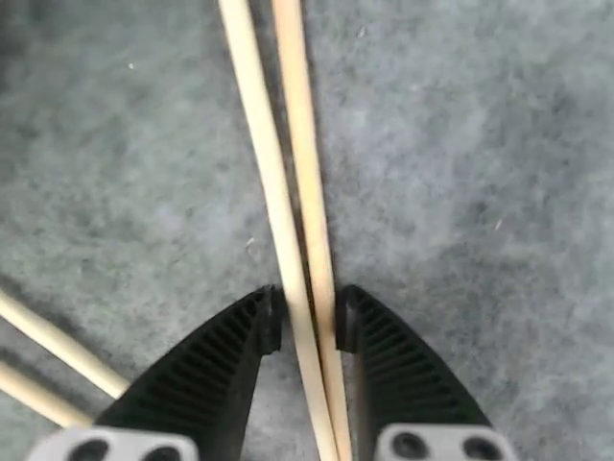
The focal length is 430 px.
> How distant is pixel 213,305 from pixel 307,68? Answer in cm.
6.5 centimeters.
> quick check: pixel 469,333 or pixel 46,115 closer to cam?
Pixel 46,115.
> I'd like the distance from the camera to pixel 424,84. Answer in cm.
9.9 centimeters.
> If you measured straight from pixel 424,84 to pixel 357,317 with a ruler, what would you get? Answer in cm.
5.8 centimeters.
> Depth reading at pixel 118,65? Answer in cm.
9.2 centimeters.
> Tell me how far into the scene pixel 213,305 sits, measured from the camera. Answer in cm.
11.6 centimeters.
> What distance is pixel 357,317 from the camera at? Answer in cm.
10.9 centimeters.
